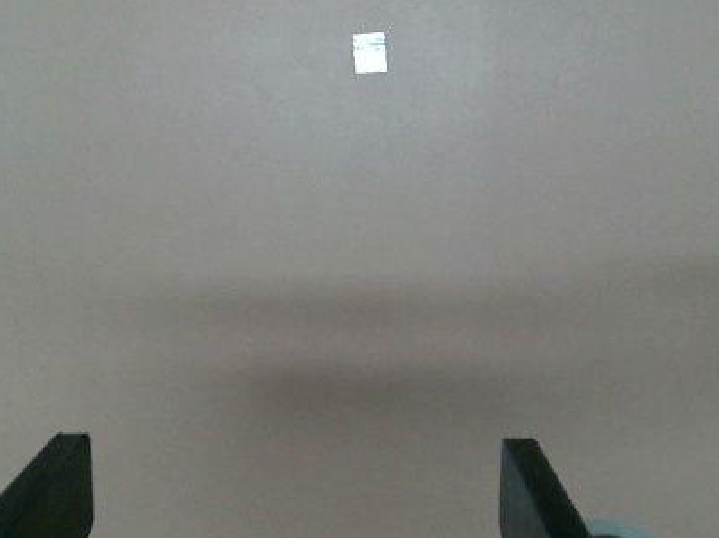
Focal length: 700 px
Work out how the tool tip must move in its own frame to touch the white square. In millimeters, please. No need to be exact.
31 right, 131 up and 387 forward

